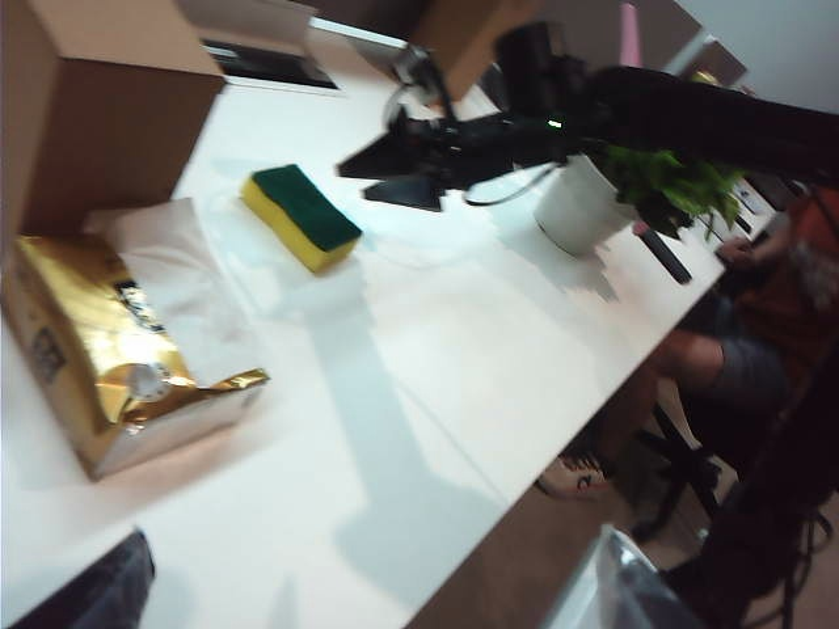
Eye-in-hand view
Would the tissue pack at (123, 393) be cut away before the middle if you cropped the photo bit by bit from its left side?
[a] yes [b] no
Answer: a
If horizontal pixel positions are counted from the image's right edge, is the tissue pack's value larger or smaller than the gripper's?
[a] larger [b] smaller
Answer: a
